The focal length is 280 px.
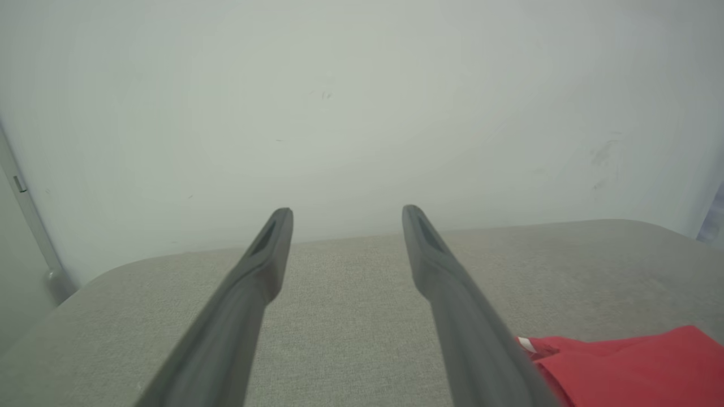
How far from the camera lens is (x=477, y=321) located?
61 millimetres

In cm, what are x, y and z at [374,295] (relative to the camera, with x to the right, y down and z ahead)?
(1.5, 13.0, 35.0)

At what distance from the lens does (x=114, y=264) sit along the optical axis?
0.655m

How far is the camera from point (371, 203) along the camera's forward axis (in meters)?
0.673

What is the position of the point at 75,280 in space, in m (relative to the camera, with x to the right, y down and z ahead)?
(-0.724, 0.222, 0.659)

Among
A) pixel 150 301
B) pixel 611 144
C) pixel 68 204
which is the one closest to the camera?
pixel 150 301

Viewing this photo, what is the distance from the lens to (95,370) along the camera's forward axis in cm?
25.5

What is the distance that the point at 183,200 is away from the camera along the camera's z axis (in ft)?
2.021

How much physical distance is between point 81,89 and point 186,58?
8.53 inches

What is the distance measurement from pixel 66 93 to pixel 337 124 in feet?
1.758

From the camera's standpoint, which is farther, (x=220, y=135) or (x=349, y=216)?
(x=349, y=216)

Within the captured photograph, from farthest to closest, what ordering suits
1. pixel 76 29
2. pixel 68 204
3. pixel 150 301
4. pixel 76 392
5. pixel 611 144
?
pixel 611 144 → pixel 68 204 → pixel 76 29 → pixel 150 301 → pixel 76 392

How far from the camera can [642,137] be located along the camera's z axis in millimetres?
730

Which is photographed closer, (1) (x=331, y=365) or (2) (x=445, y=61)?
(1) (x=331, y=365)

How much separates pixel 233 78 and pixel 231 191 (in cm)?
24.1

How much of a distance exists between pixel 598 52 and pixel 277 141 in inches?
30.35

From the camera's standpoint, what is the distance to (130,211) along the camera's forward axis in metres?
0.610

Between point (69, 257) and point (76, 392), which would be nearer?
point (76, 392)

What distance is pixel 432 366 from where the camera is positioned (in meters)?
0.258

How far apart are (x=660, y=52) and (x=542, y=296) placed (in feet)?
2.548

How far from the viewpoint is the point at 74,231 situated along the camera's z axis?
61.3cm

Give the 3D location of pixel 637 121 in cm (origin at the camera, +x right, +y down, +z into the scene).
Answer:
(73.0, -18.8, 70.9)

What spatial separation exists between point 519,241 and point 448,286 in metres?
0.481
